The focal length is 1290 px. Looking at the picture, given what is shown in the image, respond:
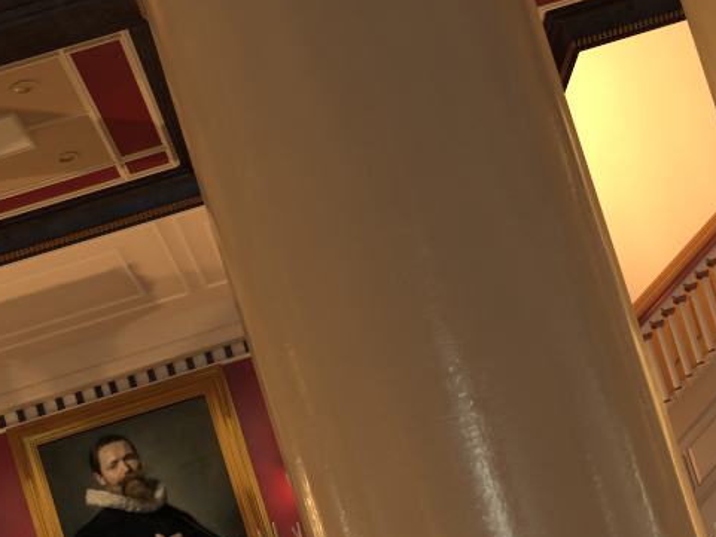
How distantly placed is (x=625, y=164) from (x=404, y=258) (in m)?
15.3

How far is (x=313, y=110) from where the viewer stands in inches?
44.5

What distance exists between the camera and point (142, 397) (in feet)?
49.0

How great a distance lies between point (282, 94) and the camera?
1.14m

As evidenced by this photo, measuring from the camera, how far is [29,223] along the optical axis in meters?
10.8

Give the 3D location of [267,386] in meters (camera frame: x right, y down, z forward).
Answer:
(-0.08, 0.11, 1.18)

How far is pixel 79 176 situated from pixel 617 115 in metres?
7.79

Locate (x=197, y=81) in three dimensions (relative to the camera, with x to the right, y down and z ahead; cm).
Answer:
(-14, -16, 121)

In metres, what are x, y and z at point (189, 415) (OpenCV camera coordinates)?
(-1.91, 1.67, 14.91)

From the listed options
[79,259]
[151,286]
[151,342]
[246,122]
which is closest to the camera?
[246,122]

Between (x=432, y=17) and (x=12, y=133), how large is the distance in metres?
8.69

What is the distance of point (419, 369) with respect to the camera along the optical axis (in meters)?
1.06

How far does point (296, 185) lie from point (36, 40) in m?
7.04

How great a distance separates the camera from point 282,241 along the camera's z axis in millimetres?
1136

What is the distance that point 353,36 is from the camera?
1134 mm

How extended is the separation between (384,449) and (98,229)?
1002 centimetres

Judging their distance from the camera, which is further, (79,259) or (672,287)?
(79,259)

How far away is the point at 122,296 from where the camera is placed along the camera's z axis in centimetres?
1378

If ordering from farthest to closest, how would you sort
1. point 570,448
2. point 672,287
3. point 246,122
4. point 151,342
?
point 151,342 > point 672,287 > point 246,122 > point 570,448

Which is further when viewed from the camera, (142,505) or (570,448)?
(142,505)

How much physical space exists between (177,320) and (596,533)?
14.0 meters

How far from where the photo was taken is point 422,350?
41.8 inches

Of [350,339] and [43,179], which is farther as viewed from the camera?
[43,179]
